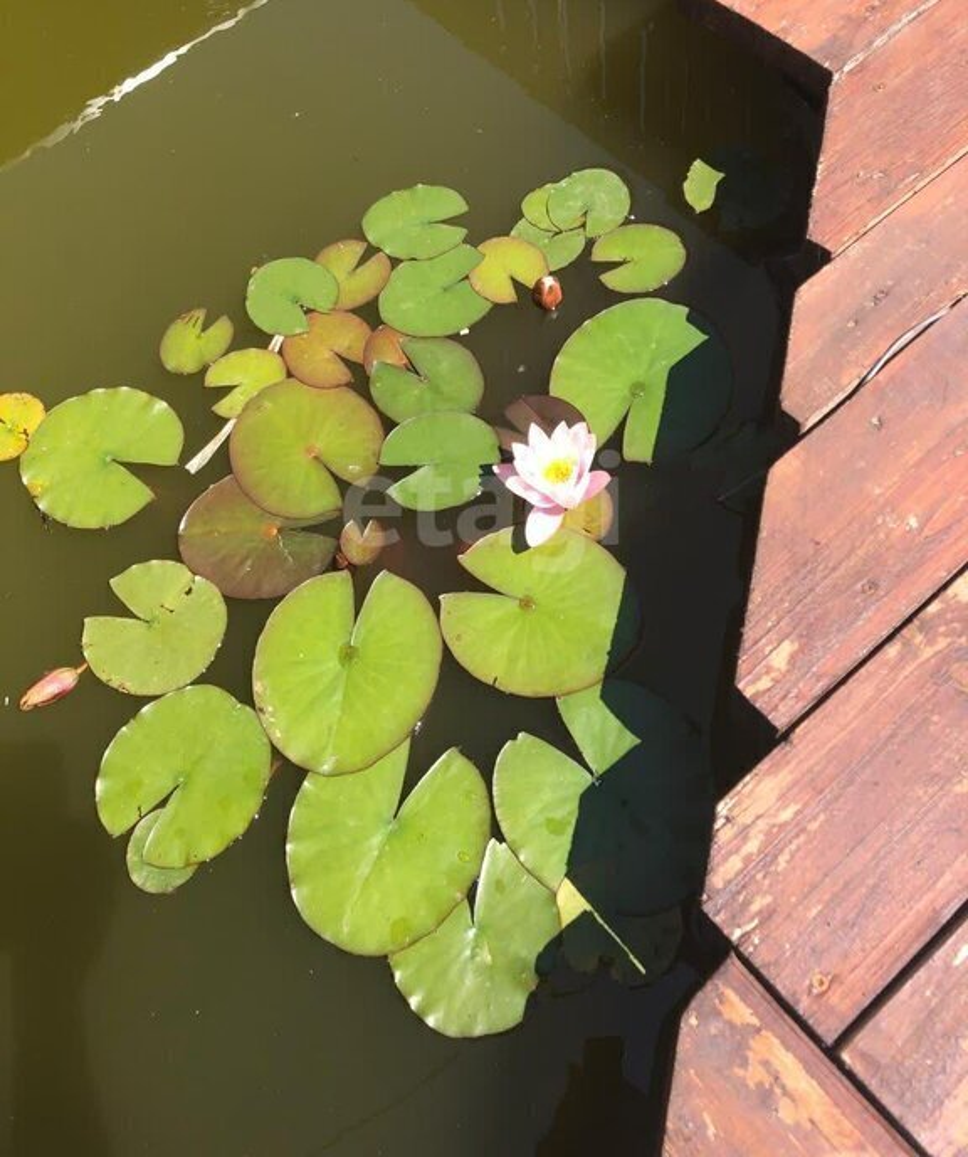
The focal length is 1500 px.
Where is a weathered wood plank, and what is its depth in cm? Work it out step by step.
Position in the image: (762, 1085)
Edges: (679, 1030), (896, 1156)
Apparent size = sqrt((896 - 679)^2 + (1156 - 1030)^2) = 251 px
True size ≈ 15.2 cm
Distance = focal length * true size / apparent size = 1500 * 15.2 / 251 = 90.8 cm
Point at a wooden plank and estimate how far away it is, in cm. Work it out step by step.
Position in the image: (874, 296)
Edges: (783, 407), (965, 158)
Apparent size = sqrt((965 - 783)^2 + (407 - 158)^2) = 308 px
True size ≈ 22.9 cm
Distance = focal length * true size / apparent size = 1500 * 22.9 / 308 = 111.5 cm
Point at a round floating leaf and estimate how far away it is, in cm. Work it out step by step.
Position in the image: (387, 851)
Edges: (301, 915), (481, 779)
Apparent size = sqrt((481 - 301)^2 + (915 - 779)^2) = 226 px
True size ≈ 16.3 cm
Distance = focal length * true size / apparent size = 1500 * 16.3 / 226 = 108.2 cm
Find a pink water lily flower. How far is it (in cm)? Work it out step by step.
Position in the image: (553, 476)
Edges: (526, 540), (577, 422)
Apparent size = sqrt((577 - 526)^2 + (540 - 422)^2) = 129 px
True size ≈ 9.8 cm
Distance = focal length * true size / apparent size = 1500 * 9.8 / 129 = 114.0 cm
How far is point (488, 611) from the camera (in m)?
1.146
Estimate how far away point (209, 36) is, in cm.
151.0
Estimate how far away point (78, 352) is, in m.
1.357
